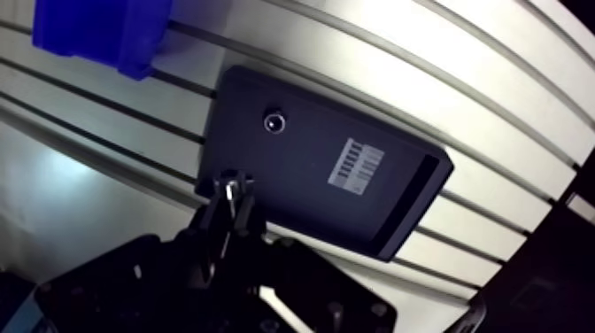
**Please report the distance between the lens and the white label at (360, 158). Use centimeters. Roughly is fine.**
31 centimeters, roughly.

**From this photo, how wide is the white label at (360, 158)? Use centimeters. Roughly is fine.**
That'd be about 4 centimeters.

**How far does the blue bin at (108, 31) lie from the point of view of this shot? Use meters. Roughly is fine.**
That's 0.27 meters.

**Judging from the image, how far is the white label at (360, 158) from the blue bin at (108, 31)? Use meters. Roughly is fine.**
Straight line: 0.27 meters.

